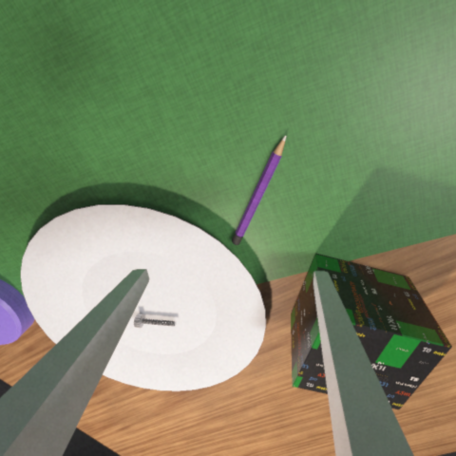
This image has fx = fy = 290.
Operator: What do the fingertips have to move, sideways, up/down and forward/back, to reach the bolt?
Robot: Left: 11.7 centimeters / down: 14.5 centimeters / forward: 9.7 centimeters
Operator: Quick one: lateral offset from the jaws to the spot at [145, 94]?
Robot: Left: 7.5 centimeters
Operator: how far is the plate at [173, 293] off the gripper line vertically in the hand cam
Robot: Down: 11.4 centimeters
